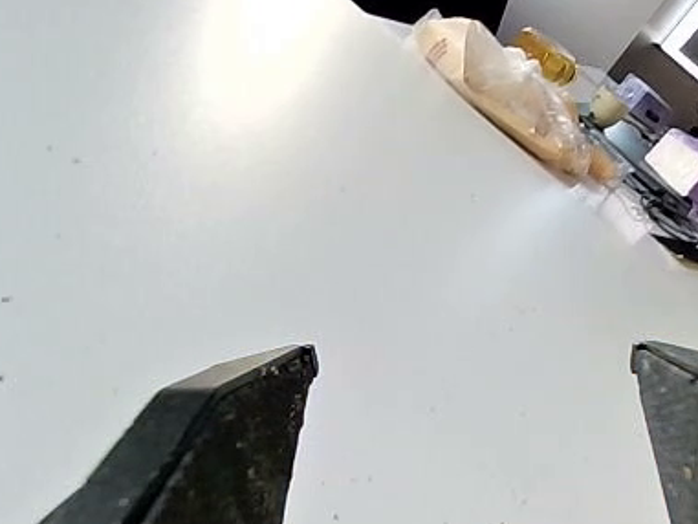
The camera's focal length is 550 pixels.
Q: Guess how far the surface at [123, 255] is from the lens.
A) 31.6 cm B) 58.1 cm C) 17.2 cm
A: C
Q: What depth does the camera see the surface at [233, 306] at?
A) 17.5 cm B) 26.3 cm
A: A
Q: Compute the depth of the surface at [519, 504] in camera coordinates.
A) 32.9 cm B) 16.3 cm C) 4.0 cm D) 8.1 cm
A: B
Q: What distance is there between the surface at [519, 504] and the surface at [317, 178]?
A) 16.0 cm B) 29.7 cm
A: A
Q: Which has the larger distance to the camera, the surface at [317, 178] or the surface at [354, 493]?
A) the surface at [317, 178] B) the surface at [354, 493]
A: A
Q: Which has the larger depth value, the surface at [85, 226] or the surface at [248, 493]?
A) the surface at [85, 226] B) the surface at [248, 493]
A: A
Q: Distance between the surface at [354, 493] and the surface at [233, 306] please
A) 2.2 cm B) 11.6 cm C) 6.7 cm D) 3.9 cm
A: C
